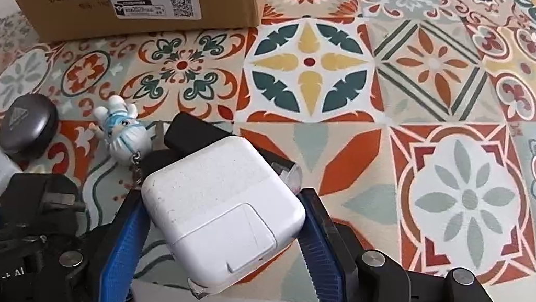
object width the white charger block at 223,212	42 mm.
